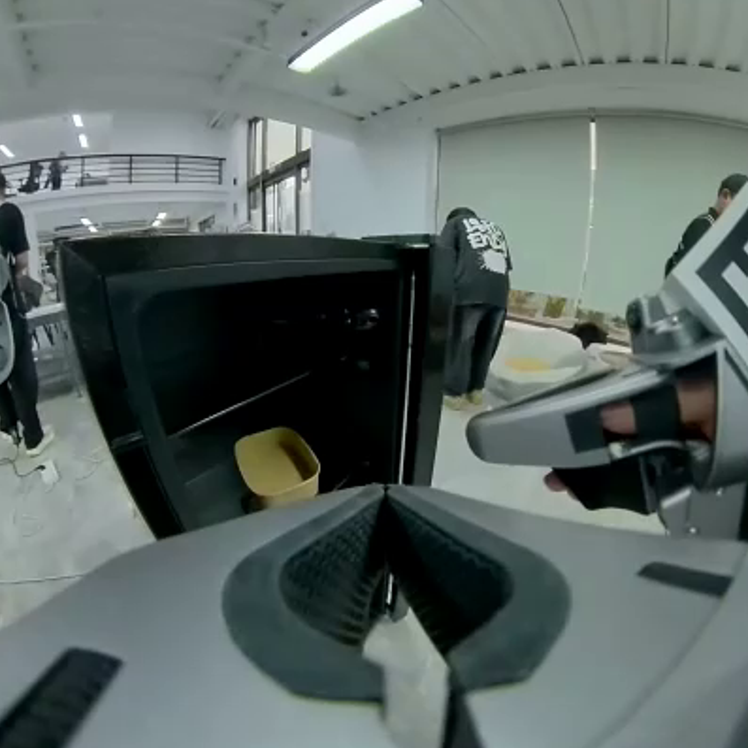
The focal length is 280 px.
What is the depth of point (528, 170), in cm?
239.2
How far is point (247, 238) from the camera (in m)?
0.177
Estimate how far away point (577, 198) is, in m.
2.179
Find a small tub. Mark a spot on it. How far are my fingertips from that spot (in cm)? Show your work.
Where the fingertips would meet: pixel (393, 481), depth ≈ 11.0 cm
Small tub: pixel (277, 466), depth ≈ 46.9 cm
Ahead = object depth − fingertip depth = 46.9 − 11.0 = 35.9 cm
Right of the fingertips ≈ -17.6 cm
Down from the fingertips ≈ 15.2 cm
Distance = √(ahead² + right² + down²) = √(35.9² + (-17.6)² + 15.2²) = 42.8 cm
